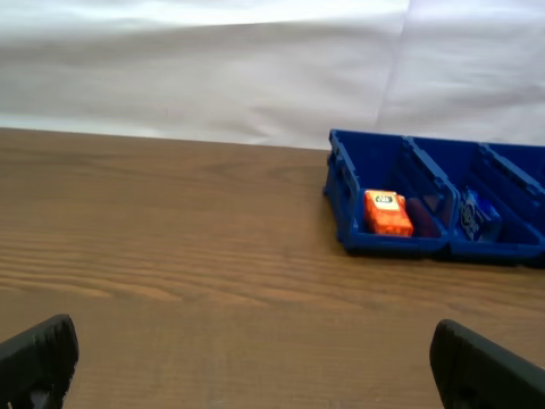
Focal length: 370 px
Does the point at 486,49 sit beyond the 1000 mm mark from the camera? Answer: No.
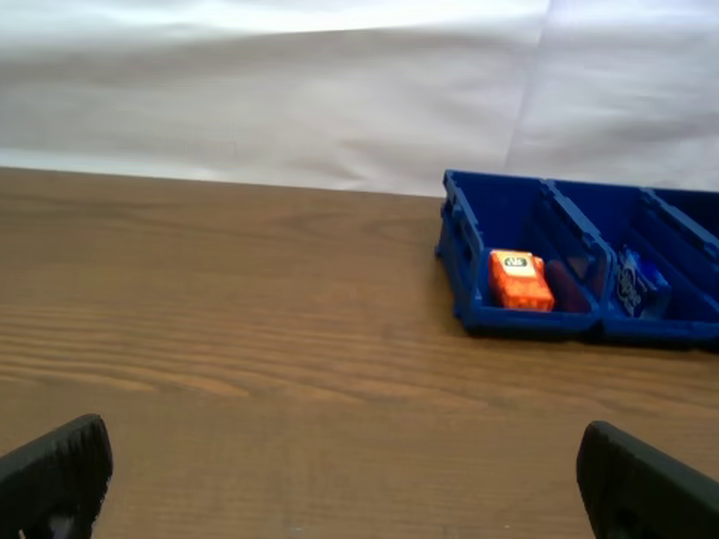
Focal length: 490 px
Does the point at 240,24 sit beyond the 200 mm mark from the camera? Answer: Yes.
